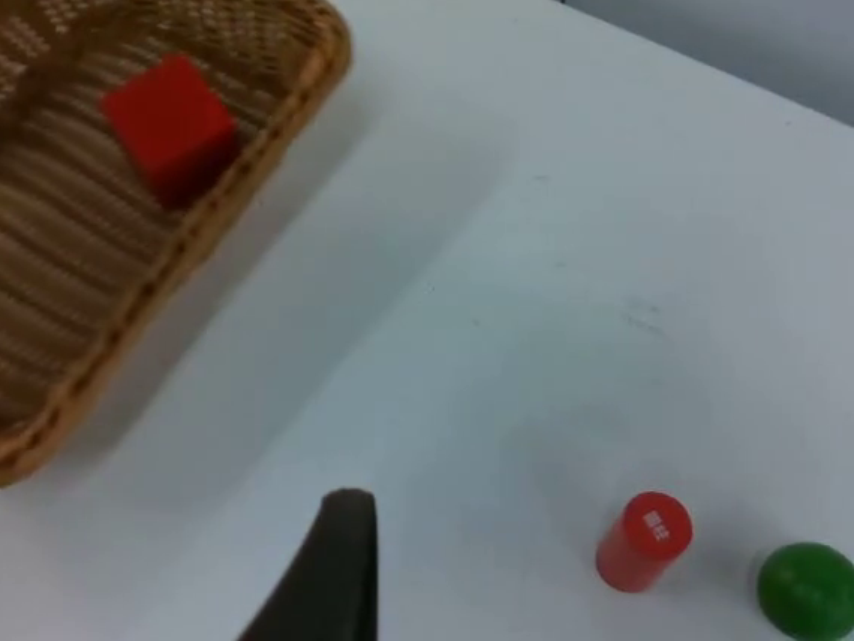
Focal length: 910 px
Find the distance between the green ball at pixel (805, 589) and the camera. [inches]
~16 inches

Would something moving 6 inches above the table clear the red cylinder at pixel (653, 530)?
Yep

